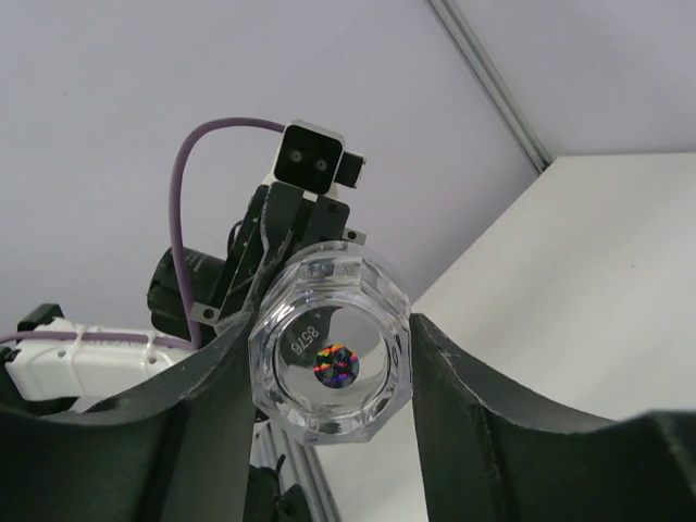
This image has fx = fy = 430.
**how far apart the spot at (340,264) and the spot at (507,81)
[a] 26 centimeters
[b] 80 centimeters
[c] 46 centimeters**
[b]

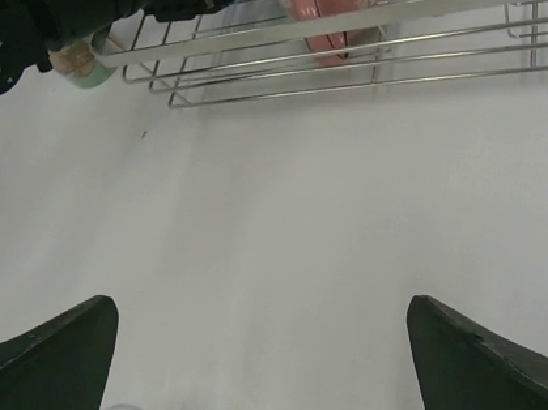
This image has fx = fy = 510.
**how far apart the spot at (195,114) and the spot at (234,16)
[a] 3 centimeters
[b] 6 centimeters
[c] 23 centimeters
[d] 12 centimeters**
[d]

